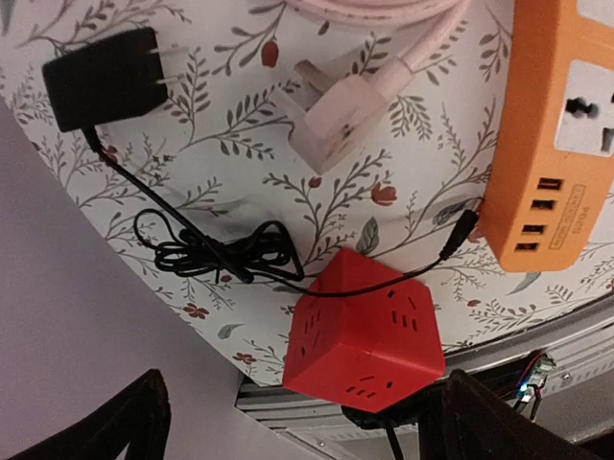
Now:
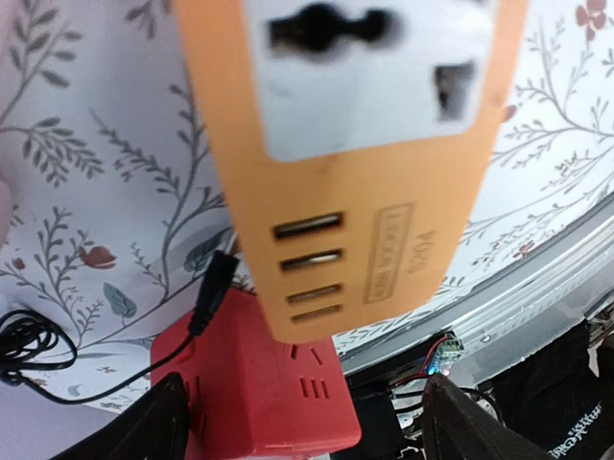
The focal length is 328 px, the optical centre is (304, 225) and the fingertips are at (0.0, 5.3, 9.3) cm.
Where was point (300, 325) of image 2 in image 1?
[516, 252]
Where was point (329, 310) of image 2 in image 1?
[532, 247]
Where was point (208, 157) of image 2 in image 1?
[485, 150]
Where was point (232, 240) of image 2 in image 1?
[476, 204]
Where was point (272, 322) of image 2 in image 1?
[508, 243]
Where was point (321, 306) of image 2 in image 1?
[532, 240]
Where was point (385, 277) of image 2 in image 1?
[563, 231]
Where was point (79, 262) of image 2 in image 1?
[367, 194]
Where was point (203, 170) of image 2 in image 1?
[479, 157]
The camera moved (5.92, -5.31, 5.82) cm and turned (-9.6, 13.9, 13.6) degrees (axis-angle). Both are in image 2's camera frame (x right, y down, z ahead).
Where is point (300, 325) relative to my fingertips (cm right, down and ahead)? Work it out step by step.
In image 1: (516, 252)
Lens distortion: significant, but it mostly cancels in the depth
With the camera's turn undone = (516, 252) rotated by (9.6, -13.9, -13.6) degrees = (413, 160)
Disparity in y = 160 − 325 = -165 px
Pixels from centre = 160 − 225 = -65 px
Depth = (focal length × move down − pixels from centre × move ahead) / disparity = (328 × (-5.31) − (-65) × 5.82) / (-165) = (-1741.68 − (-378.3)) / (-165) = -1363.38 / (-165) = 8.3 cm
Right of the camera = (x − centre x) × depth / focal length = (300 − 304) × 8.3 / 328 = -0.1 cm
Down from the camera = (y − centre y) × depth / focal length = (325 − 225) × 8.3 / 328 = 2.5 cm
Offset = (right, down, depth) − fingertips = (-0.1, 2.5, 8.3) − (0.0, 5.3, 9.3) = (-0.1, -2.8, -1.0) cm
Would closing now pinch that exact spot? no
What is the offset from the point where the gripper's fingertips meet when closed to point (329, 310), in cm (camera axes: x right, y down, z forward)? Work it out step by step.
In image 1: (532, 247)
Lens distortion: significant, but it mostly cancels in the depth
With the camera's turn undone = (532, 247) rotated by (9.6, -13.9, -13.6) degrees = (425, 153)
Disparity in y = 153 − 310 = -157 px
Pixels from centre = 153 − 225 = -72 px
Depth = (focal length × move down − pixels from centre × move ahead) / disparity = (328 × (-5.31) − (-72) × 5.82) / (-157) = (-1741.68 − (-419.04)) / (-157) = -1322.64 / (-157) = 8.4 cm
Right of the camera = (x − centre x) × depth / focal length = (329 − 304) × 8.4 / 328 = 0.6 cm
Down from the camera = (y − centre y) × depth / focal length = (310 − 225) × 8.4 / 328 = 2.2 cm
Offset = (right, down, depth) − fingertips = (0.6, 2.2, 8.4) − (0.0, 5.3, 9.3) = (0.6, -3.1, -0.9) cm
Would closing now pinch that exact spot? no
